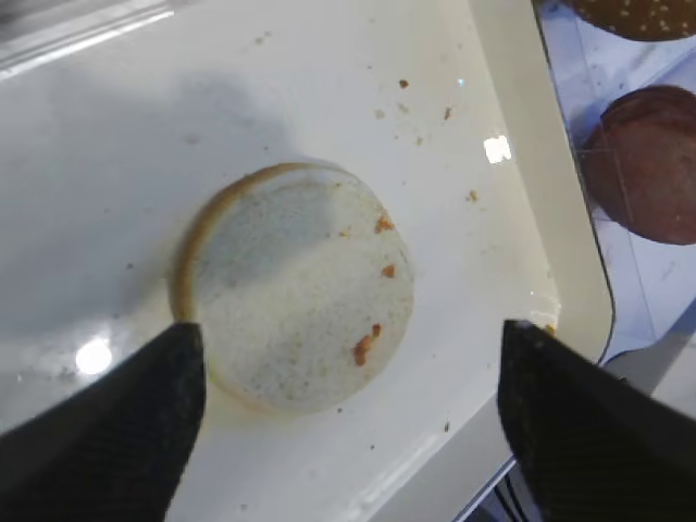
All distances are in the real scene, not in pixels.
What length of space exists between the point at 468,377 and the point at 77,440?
0.677 feet

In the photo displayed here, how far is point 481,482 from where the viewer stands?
236mm

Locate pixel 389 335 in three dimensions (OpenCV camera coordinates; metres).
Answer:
(0.017, 0.042, 0.223)

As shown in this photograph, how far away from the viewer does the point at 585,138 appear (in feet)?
0.80

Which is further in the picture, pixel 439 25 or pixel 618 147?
pixel 618 147

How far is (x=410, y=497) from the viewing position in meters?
0.23

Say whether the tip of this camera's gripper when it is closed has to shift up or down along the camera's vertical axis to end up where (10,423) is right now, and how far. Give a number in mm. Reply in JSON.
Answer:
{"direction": "down", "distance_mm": 25}

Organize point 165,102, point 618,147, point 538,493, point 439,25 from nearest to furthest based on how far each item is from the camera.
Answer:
point 538,493
point 165,102
point 439,25
point 618,147

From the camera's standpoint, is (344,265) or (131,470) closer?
(131,470)

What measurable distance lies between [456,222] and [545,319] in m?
0.09

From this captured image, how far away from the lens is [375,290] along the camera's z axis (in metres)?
0.22

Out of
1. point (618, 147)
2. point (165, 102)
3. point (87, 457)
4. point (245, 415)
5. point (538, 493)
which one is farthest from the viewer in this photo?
point (618, 147)

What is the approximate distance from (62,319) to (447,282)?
0.15 meters

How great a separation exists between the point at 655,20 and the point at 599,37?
0.258 ft

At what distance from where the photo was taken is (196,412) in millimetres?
114

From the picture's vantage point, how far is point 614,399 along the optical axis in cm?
8.2

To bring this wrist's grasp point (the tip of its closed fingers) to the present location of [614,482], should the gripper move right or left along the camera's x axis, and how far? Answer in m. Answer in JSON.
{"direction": "right", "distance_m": 0.035}

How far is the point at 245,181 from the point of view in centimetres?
18.0

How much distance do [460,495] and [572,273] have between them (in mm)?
119

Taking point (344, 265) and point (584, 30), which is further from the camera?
point (584, 30)

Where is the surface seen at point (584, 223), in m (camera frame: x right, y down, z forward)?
(0.110, -0.006, 0.251)

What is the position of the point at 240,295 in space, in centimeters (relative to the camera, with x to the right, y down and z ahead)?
(-3.8, 2.1, 18.5)

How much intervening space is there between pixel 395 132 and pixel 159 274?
0.343 feet

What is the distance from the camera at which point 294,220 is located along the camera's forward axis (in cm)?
19.2

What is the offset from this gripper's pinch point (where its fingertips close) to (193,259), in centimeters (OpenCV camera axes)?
(-5.2, -2.0, 5.3)

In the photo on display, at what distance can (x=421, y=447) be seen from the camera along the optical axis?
0.789 ft

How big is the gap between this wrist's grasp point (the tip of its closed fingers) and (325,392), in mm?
94
